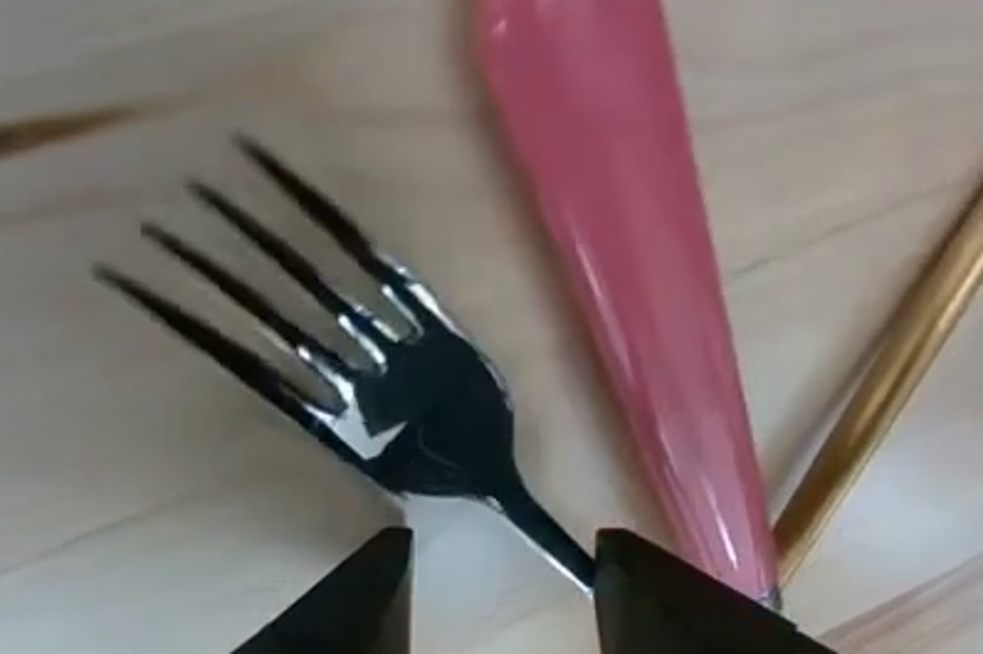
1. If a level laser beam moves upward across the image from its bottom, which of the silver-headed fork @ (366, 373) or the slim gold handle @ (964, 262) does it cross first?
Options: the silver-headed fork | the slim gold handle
the silver-headed fork
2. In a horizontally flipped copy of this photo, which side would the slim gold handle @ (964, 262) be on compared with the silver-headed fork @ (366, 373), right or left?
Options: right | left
left
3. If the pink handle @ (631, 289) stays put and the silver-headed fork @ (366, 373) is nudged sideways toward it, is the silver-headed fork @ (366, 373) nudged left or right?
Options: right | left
right
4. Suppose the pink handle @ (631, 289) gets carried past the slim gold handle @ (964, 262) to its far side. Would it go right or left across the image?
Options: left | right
right
